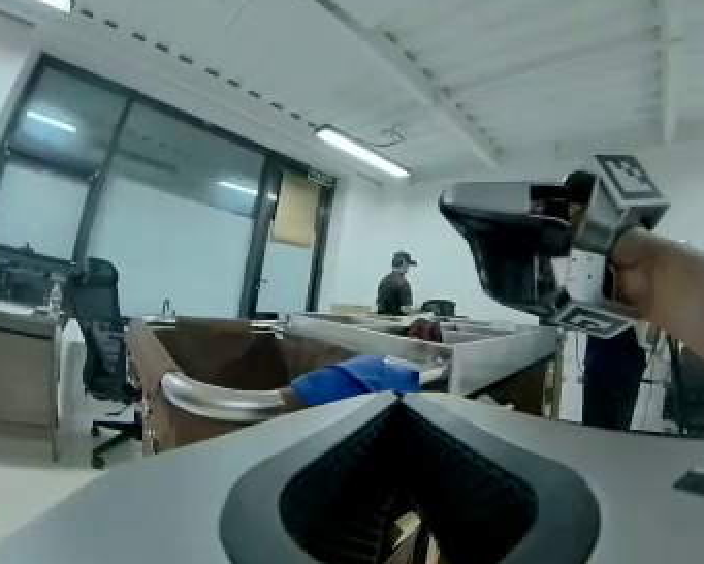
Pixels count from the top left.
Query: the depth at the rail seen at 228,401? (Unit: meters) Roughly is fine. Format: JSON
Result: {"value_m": 0.2}
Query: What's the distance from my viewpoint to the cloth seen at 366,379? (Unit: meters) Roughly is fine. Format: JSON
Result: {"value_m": 0.3}
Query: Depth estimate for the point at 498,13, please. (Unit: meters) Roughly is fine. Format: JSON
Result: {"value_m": 1.5}
